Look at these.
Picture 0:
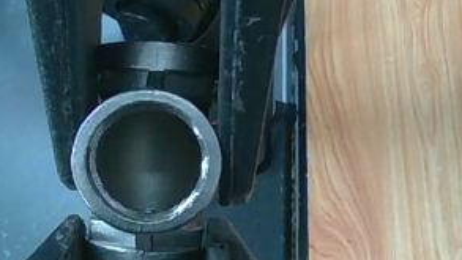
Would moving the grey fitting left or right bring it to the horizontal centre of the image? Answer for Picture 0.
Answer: right
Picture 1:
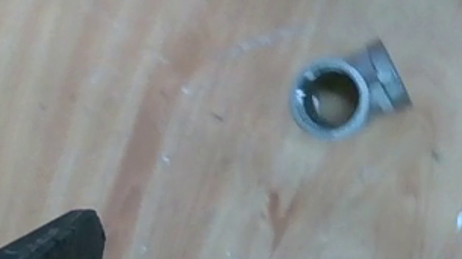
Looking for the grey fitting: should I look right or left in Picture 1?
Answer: right
